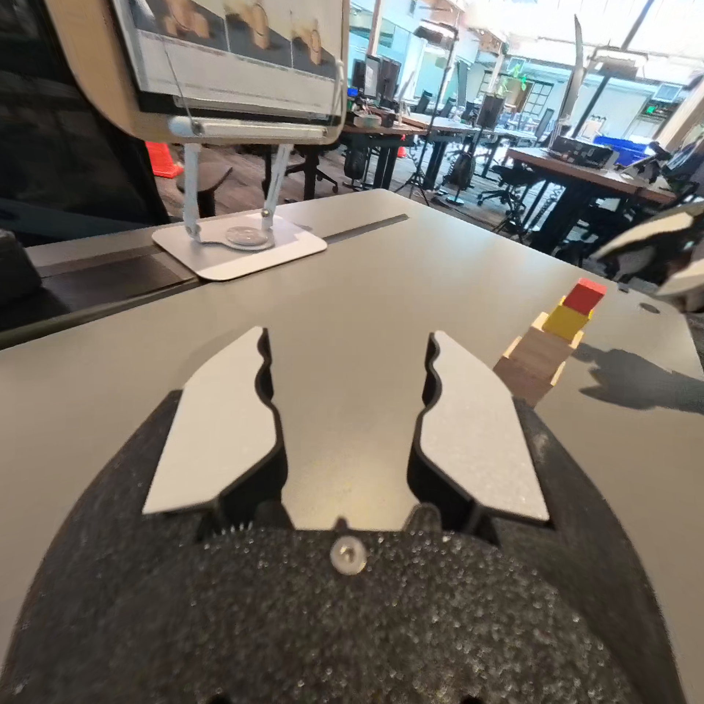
point <261, 66>/point <685, 65> closer to camera	point <261, 66>
d(point <685, 65>, point <261, 66>)	677.0 centimetres
camera range to point <136, 465>	6.7 centimetres
depth to point <625, 227>	234.7 centimetres
point <603, 271> depth (from camera)	272.2 centimetres
point <1, 556> z distance from camera	15.8 centimetres
point <165, 73> distance to camera	26.0 centimetres
spatial distance point <603, 271> to point <136, 465>	363.8 centimetres
